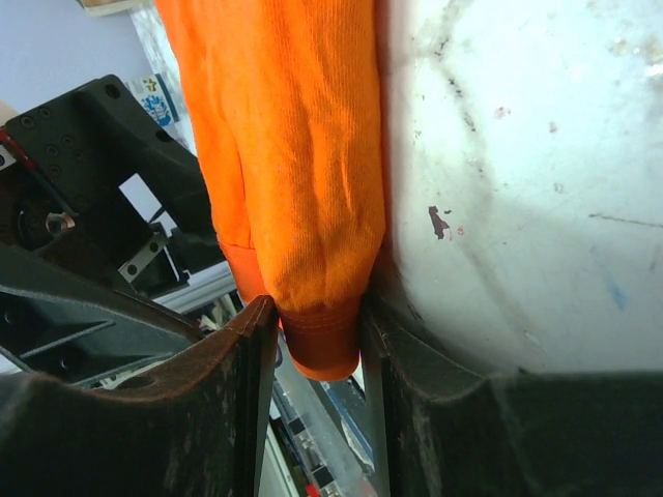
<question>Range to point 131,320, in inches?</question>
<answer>6 inches</answer>
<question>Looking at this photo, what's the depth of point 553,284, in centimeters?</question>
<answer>7 centimeters</answer>
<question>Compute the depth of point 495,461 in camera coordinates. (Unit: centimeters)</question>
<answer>3 centimeters</answer>
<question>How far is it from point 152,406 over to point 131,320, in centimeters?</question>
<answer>12 centimeters</answer>
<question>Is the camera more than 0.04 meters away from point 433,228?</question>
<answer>yes</answer>
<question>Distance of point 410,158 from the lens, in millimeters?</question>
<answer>88 millimeters</answer>
